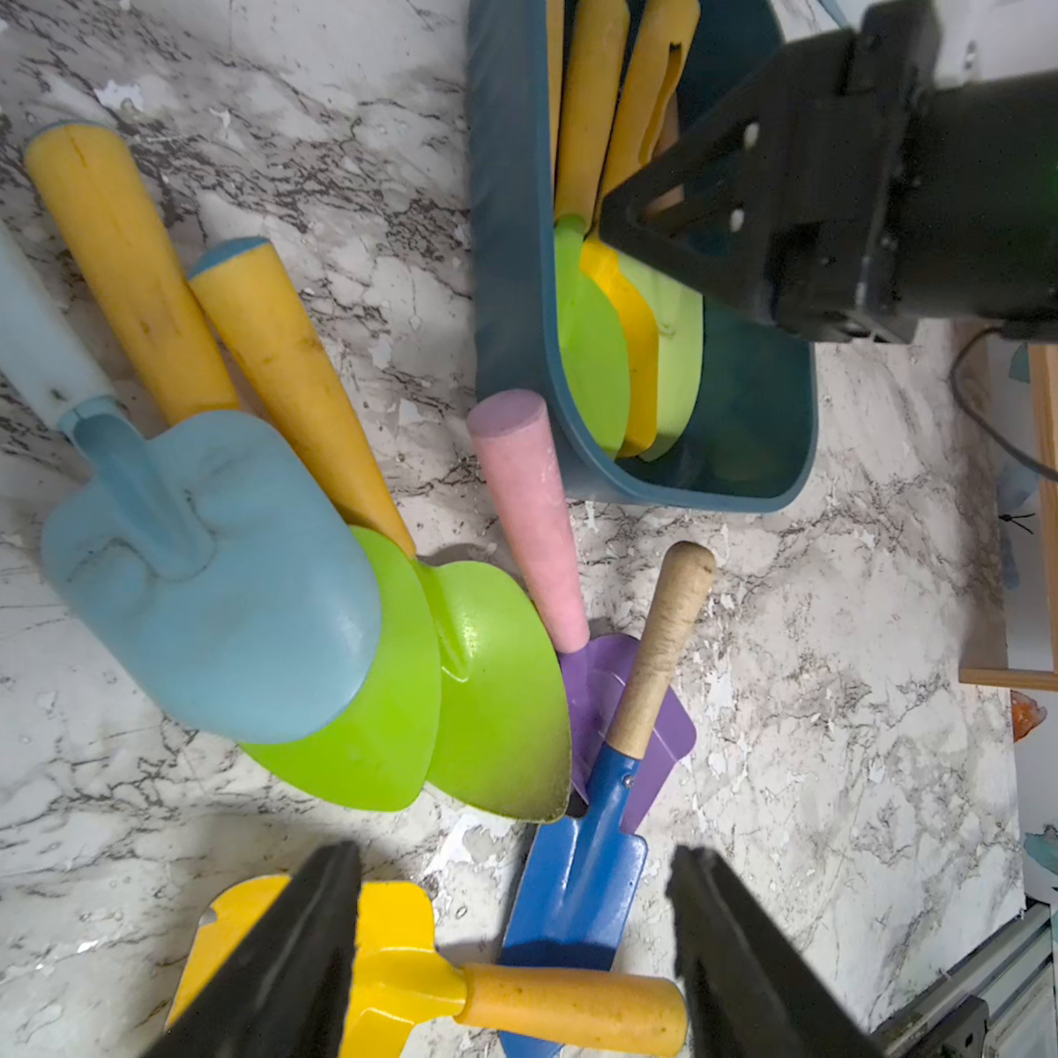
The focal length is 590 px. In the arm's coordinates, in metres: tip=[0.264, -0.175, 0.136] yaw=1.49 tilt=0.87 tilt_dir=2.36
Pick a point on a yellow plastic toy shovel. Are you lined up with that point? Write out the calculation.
Yellow plastic toy shovel: pixel (584, 1008)
Spot straight below the gripper: (291, 760)
Error right in the picture: about 0.108 m
Error up in the picture: about -0.096 m
Picture right, in the arm's axes = (cos(yaw), sin(yaw)) = (cos(1.49), sin(1.49)) = (0.081, 0.997)
Picture up, in the arm's axes = (-sin(yaw), cos(yaw)) = (-0.997, 0.081)
Move = error right * picture right + error up * picture up = 0.108 * (0.081, 0.997) + (-0.096) * (-0.997, 0.081) = (0.104, 0.100) m
Target = tip + move = (0.264, -0.175) + (0.104, 0.100) = (0.368, -0.075) m
Distance to move = sqrt(0.104^2 + 0.100^2) = 0.144 m
Lined up (within 0.02 m)? 0.144 >= 0.02, so no
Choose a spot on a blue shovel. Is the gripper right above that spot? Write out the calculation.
Blue shovel: pixel (202, 556)
Spot straight below the gripper: (291, 760)
Error right in the picture: about -0.033 m
Error up in the picture: about 0.056 m
Picture right, in the arm's axes = (cos(yaw), sin(yaw)) = (cos(1.49), sin(1.49)) = (0.081, 0.997)
Picture up, in the arm's axes = (-sin(yaw), cos(yaw)) = (-0.997, 0.081)
Move = error right * picture right + error up * picture up = -0.033 * (0.081, 0.997) + 0.056 * (-0.997, 0.081) = (-0.059, -0.028) m
Target = tip + move = (0.264, -0.175) + (-0.059, -0.028) = (0.205, -0.203) m
Distance to move = sqrt((-0.059)^2 + (-0.028)^2) = 0.065 m
Lined up (within 0.02 m)? 0.065 >= 0.02, so no
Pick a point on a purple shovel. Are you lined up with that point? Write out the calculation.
Purple shovel: pixel (508, 420)
Spot straight below the gripper: (291, 760)
Error right in the picture: about 0.042 m
Error up in the picture: about 0.096 m
Picture right, in the arm's axes = (cos(yaw), sin(yaw)) = (cos(1.49), sin(1.49)) = (0.081, 0.997)
Picture up, in the arm's axes = (-sin(yaw), cos(yaw)) = (-0.997, 0.081)
Move = error right * picture right + error up * picture up = 0.042 * (0.081, 0.997) + 0.096 * (-0.997, 0.081) = (-0.092, 0.050) m
Target = tip + move = (0.264, -0.175) + (-0.092, 0.050) = (0.172, -0.125) m
Distance to move = sqrt((-0.092)^2 + 0.050^2) = 0.105 m
Lined up (within 0.02 m)? 0.105 >= 0.02, so no
